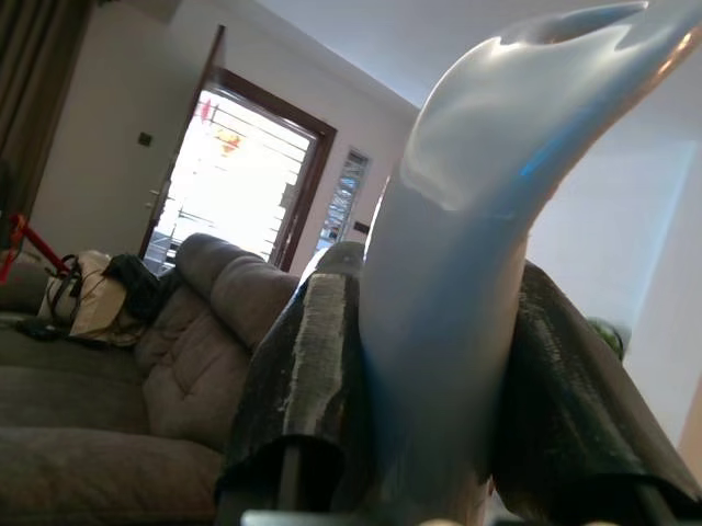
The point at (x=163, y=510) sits 0.805 m from the camera.
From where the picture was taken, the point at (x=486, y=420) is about 0.061 m away.
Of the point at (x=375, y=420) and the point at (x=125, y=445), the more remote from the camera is the point at (x=125, y=445).
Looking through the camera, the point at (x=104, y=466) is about 0.818 m away.
